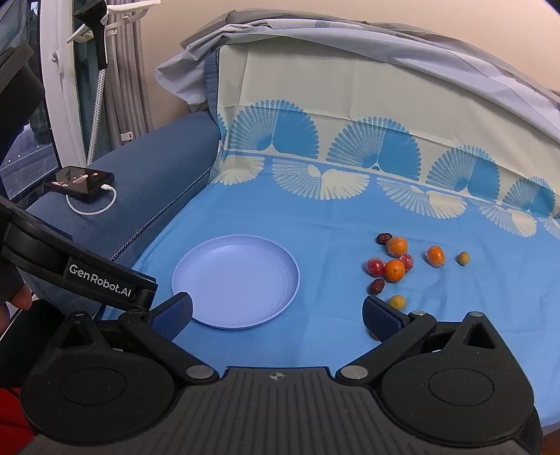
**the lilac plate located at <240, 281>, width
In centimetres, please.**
19.7

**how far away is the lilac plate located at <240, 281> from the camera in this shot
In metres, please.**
0.410

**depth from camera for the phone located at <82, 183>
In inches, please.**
13.6

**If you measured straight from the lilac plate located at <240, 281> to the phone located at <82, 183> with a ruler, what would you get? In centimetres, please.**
31.9

